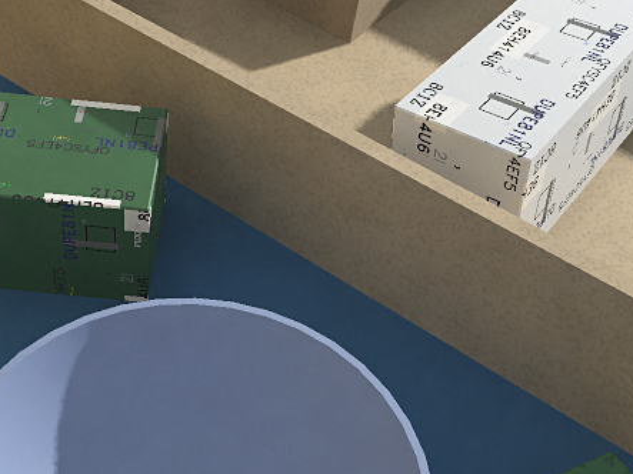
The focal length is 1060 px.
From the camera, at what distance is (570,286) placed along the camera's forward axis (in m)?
0.40

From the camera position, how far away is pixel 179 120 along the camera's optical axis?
482 mm

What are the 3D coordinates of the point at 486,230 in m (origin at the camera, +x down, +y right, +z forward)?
(-0.003, 0.065, 0.408)

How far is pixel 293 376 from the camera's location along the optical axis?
39.4 cm

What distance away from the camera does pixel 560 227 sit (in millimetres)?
514

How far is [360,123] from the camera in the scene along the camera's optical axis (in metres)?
0.55

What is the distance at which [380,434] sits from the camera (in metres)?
0.37

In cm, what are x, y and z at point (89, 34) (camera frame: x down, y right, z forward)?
(-9.4, -10.6, 48.6)

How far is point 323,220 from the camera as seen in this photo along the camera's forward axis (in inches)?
18.14

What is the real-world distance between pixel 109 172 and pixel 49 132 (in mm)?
35

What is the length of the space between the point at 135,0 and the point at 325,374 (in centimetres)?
30.9

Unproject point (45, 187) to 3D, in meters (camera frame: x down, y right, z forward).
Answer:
(-0.020, -0.108, 0.414)

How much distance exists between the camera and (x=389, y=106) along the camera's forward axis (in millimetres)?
565

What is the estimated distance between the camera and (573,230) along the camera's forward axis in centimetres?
51.4
